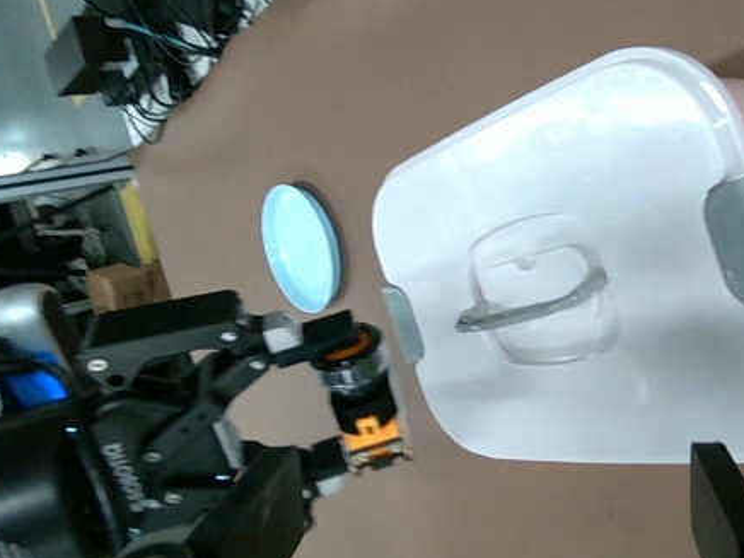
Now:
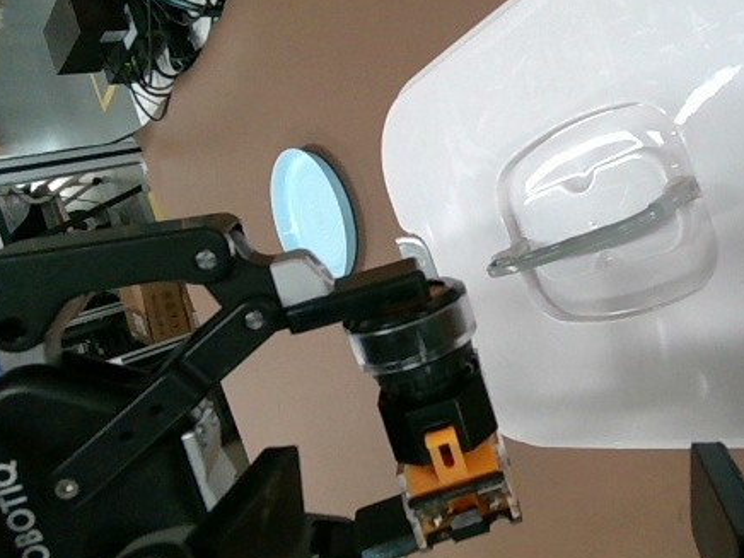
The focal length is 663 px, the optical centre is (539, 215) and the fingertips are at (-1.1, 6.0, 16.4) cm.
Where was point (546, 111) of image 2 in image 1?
[502, 209]
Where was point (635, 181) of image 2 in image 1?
[565, 268]
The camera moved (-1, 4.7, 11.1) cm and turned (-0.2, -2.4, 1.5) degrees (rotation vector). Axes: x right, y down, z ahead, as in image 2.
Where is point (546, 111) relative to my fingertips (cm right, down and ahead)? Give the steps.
Match in image 1: (502, 209)
Lens distortion: small
Without the rotation = (502, 209) rotated by (0.2, 2.4, -1.5) degrees = (530, 207)
Shift in y = 207 - 111 = 96 px
Pixels from centre = 207 - 215 = -8 px
Depth = (focal length · move down - pixels from centre · move ahead) / shift = (663 · 4.7 - (-8) · 11.1) / 96 = (3116.1 - (-88.8)) / 96 = 3204.9 / 96 = 33.4 cm
Right of the camera = (x - centre x) · depth / focal length = (546 - 539) · 33.4 / 663 = 0.4 cm
Down from the camera = (y - centre y) · depth / focal length = (111 - 215) · 33.4 / 663 = -5.2 cm
From the fingertips = (right, down, depth) - fingertips = (0.4, -5.2, 33.4) - (-1.1, 6.0, 16.4) = (1.5, -11.2, 17.0) cm
Would closing now pinch that exact spot? no
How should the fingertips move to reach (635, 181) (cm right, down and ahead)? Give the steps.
Match in image 1: (565, 268)
Lens distortion: small
Without the rotation = (565, 268) rotated by (0.2, 2.4, -1.5) degrees = (594, 265)
Shift in y = 265 - 181 = 84 px
Pixels from centre = 265 - 215 = 50 px
Depth = (focal length · move down - pixels from centre · move ahead) / shift = (663 · 4.7 - 50 · 11.1) / 84 = (3116.1 - 555) / 84 = 2561.1 / 84 = 30.5 cm
Right of the camera = (x - centre x) · depth / focal length = (635 - 539) · 30.5 / 663 = 4.4 cm
Down from the camera = (y - centre y) · depth / focal length = (181 - 215) · 30.5 / 663 = -1.6 cm
From the fingertips = (right, down, depth) - fingertips = (4.4, -1.6, 30.5) - (-1.1, 6.0, 16.4) = (5.5, -7.6, 14.1) cm
Would closing now pinch that exact spot? no
